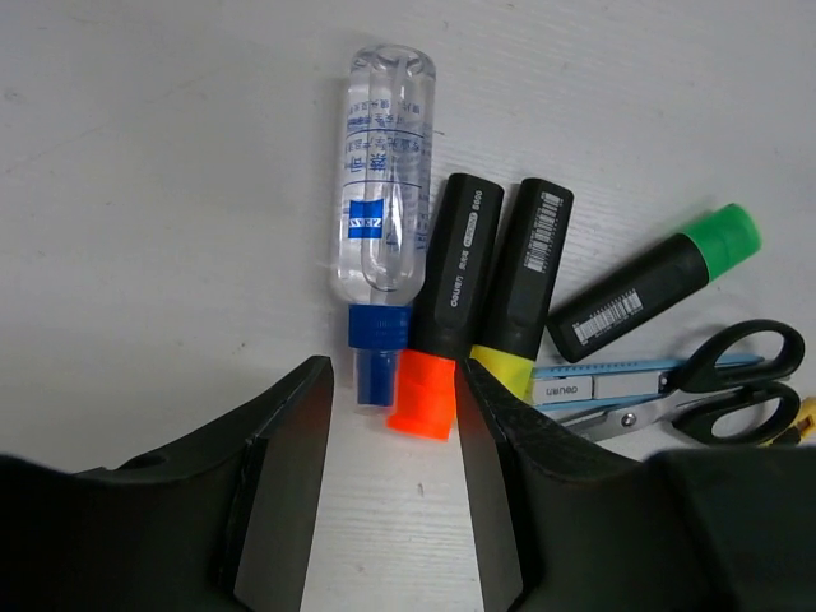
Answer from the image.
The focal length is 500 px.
Is the width of the green highlighter at (676, 268) larger than 40 millimeters?
1: Yes
2: No
2
To drag the yellow highlighter at (519, 293) across to the scissors, does it go up or down in the image?
1: up
2: down
2
The green highlighter at (676, 268) is fixed in place; which horizontal direction should the orange highlighter at (446, 313) be shifted to reach it?
1: right
2: left
1
Would a person carrying the green highlighter at (676, 268) over to the yellow highlighter at (519, 293) have to move it toward the right or the left side of the photo?
1: right
2: left
2
